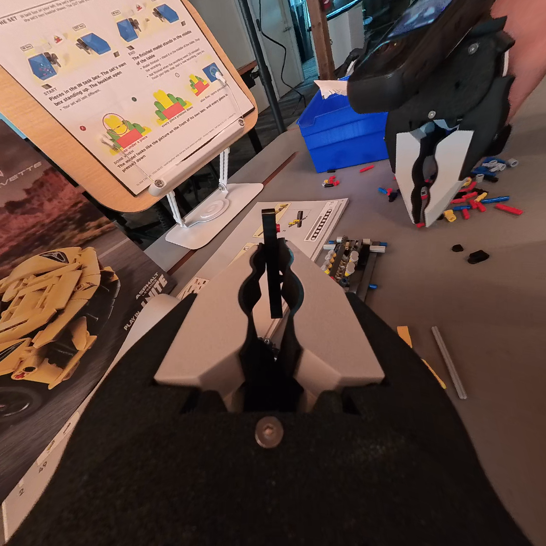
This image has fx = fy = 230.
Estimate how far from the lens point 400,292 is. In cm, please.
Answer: 23.1 centimeters
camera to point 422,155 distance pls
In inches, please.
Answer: 8.9 inches
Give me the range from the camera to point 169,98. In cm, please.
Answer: 36.8 centimeters
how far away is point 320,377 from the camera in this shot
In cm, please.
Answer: 6.6 centimeters
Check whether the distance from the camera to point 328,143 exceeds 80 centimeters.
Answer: no
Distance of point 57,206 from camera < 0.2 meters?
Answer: no
